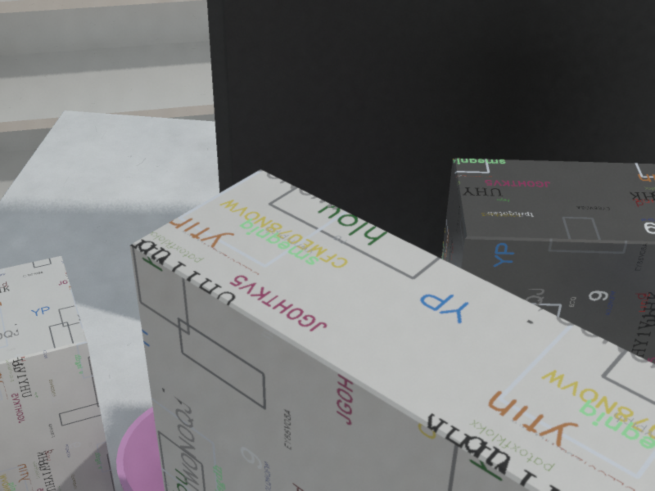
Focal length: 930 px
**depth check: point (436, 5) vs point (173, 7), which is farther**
point (173, 7)

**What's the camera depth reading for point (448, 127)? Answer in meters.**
0.520m

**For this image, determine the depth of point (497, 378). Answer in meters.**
0.223m

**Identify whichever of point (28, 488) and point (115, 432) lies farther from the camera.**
point (115, 432)

